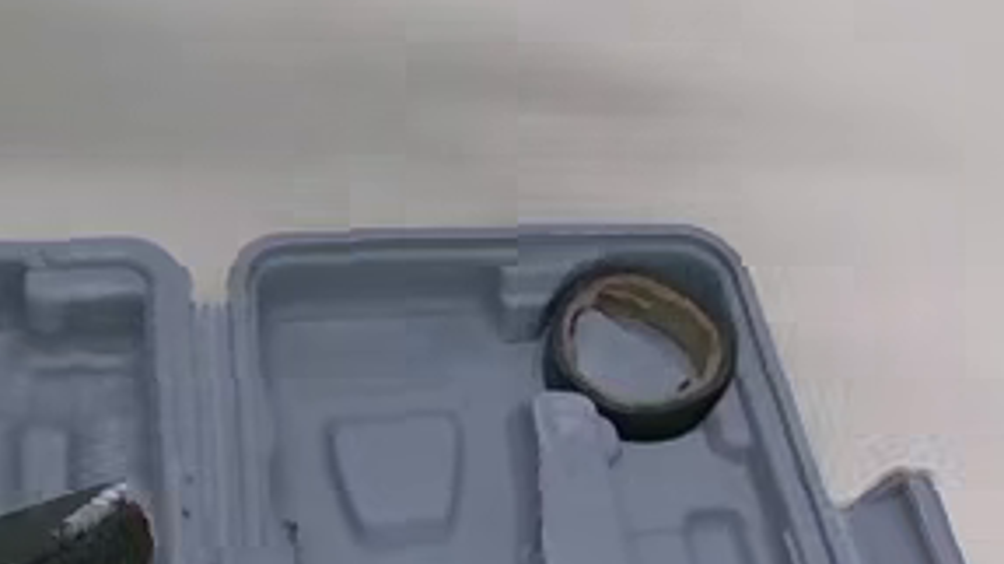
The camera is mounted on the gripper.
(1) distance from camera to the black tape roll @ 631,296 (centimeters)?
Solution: 31.8 centimeters
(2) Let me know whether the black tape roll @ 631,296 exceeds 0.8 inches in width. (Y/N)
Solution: Y
